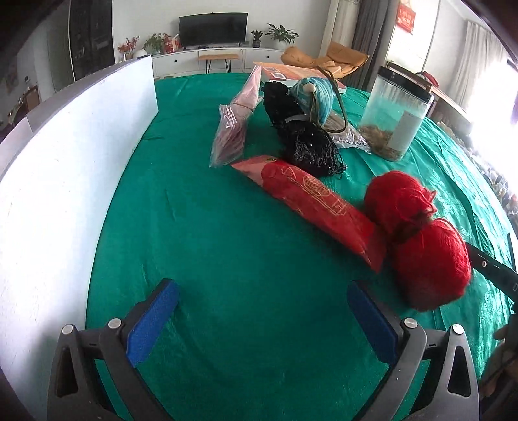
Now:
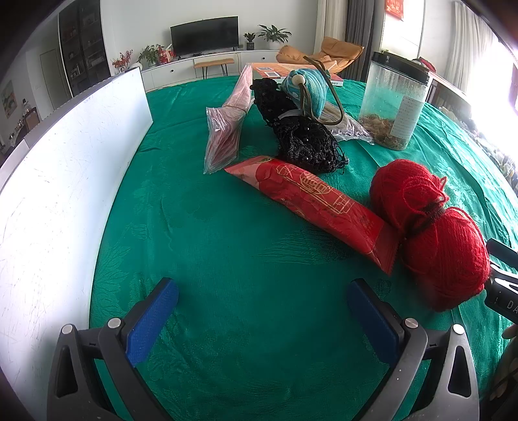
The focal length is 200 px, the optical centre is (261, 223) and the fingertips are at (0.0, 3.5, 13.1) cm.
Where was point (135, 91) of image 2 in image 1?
[145, 79]
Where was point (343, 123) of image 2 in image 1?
[345, 132]
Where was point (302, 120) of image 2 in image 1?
[308, 126]
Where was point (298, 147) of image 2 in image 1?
[303, 151]
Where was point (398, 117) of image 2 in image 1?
[397, 130]
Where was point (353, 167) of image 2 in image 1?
[350, 173]
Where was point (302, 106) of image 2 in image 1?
[310, 112]
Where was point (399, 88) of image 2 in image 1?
[401, 103]
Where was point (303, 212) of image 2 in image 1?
[303, 211]
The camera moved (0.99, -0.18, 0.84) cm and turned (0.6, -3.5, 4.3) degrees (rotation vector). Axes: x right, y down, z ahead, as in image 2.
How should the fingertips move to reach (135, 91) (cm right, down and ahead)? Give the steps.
In image 1: (145, 79)
Lens distortion: large, but it mostly cancels out here
With the camera's turn undone = (145, 79) rotated by (-0.6, 3.5, -4.3) degrees = (152, 95)
Parallax in x = 152 - 135 = 17 px
Pixels from centre = 152 - 261 = -109 px
Depth = (focal length * move right - pixels from centre * move ahead) / parallax = (200 * 0.99 - (-109) * 0.84) / 17 = (198 - (-91.56)) / 17 = 289.56 / 17 = 17.0 cm
Right of the camera ~ -15.6 cm
Down from the camera ~ -16.3 cm
Offset = (right, down, depth) - fingertips = (-15.6, -16.3, 17.0) - (0.0, 3.5, 13.1) = (-15.6, -19.8, 3.9) cm
Between the fingers? no
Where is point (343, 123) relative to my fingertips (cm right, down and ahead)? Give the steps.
In image 1: (345, 132)
Lens distortion: too large to triangulate
Estimated depth ~ 20.0 cm
Right of the camera ~ 9.6 cm
Down from the camera ~ -11.7 cm
Offset = (right, down, depth) - fingertips = (9.6, -11.7, 20.0) - (0.0, 3.5, 13.1) = (9.6, -15.2, 6.9) cm
Between the fingers? no
